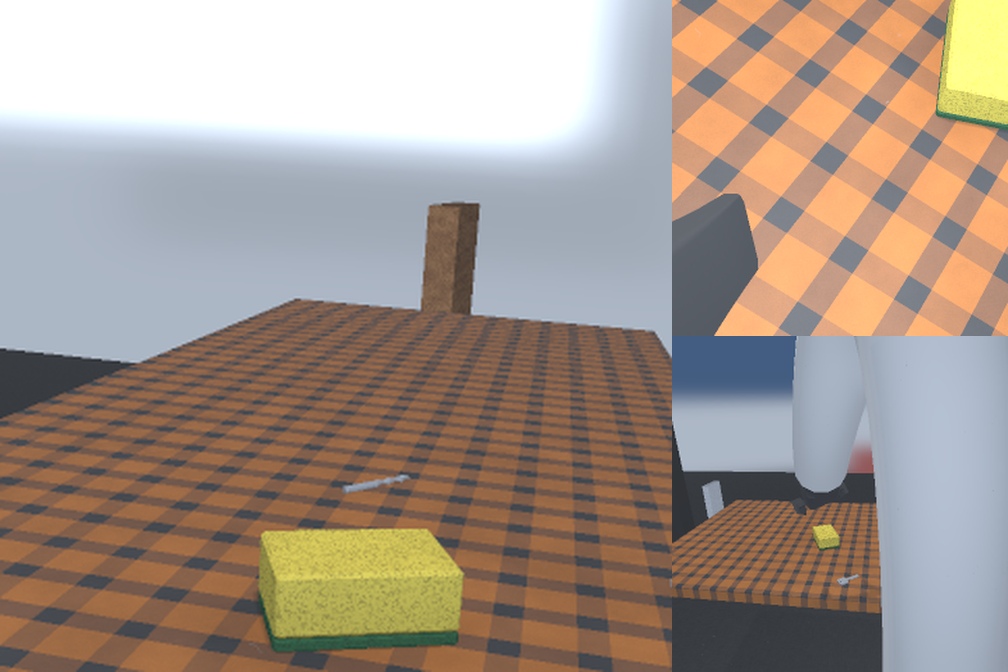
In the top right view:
Q1. How far into the scene is the spot at column 808, row 143, counting from the camera?
A1. 11.7 in

Q2. Tell me the distance from the camera to the sponge at column 989, row 57.
A2. 11.0 in

Q3. distance camera the spot at column 748, row 148
A3. 11.6 in

Q4. Of the two, the spot at column 832, row 0 and the spot at column 959, row 200, which is closest to the camera?
A4. the spot at column 959, row 200

Q5. What is the Euclidean distance between the spot at column 959, row 200 and the sponge at column 989, row 57?
A5. 3.5 in

Q6. Are the camera and the spot at column 776, row 115 more than 4.9 in apart?
A6. yes

Q7. please estimate depth for the spot at column 672, row 163
A7. 11.4 in

Q8. Find the real distance, not the image one, between the spot at column 748, row 148 and the spot at column 672, row 163.
A8. 1.5 in

